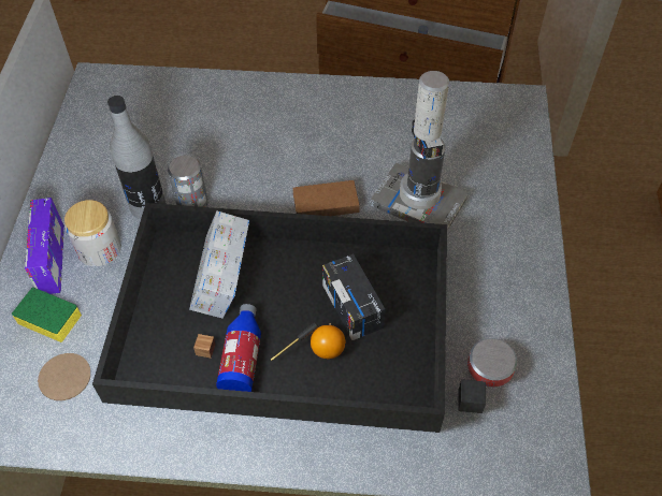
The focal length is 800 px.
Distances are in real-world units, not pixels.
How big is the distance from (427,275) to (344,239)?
181 millimetres

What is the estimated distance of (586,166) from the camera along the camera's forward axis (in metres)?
2.720

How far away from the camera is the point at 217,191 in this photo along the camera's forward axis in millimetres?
1707

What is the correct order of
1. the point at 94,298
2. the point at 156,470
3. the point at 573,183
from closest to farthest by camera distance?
1. the point at 156,470
2. the point at 94,298
3. the point at 573,183

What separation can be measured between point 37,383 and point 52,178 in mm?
495

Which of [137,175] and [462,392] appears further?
[137,175]

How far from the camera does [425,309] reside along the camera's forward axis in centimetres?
152.9

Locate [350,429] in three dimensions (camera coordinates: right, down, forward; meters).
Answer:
(0.035, 0.318, 1.390)

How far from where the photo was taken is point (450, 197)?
1668 mm

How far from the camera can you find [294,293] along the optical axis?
1.551 meters

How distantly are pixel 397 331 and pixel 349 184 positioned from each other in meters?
0.354

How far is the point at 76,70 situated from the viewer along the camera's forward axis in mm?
1933

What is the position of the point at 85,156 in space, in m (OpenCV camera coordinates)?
(-0.545, -0.204, 1.769)

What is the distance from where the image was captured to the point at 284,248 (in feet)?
5.297

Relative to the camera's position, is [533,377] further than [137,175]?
No

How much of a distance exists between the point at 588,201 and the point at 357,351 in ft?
4.747

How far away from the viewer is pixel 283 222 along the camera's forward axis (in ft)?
5.199
